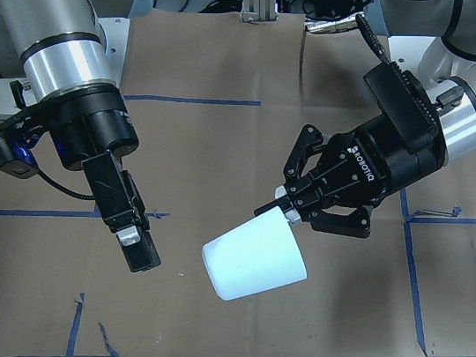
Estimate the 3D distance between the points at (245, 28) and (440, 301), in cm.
64.8
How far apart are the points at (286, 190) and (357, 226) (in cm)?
8.0
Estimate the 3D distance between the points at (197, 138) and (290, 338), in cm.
39.6
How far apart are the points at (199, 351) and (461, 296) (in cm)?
39.3
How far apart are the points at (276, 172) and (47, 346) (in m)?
0.442
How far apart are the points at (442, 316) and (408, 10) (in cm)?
46.6
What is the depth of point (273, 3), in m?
1.164
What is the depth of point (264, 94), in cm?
110.1
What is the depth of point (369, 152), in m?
0.596
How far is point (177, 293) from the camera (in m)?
0.900
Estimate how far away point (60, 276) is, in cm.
90.3
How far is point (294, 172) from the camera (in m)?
0.606
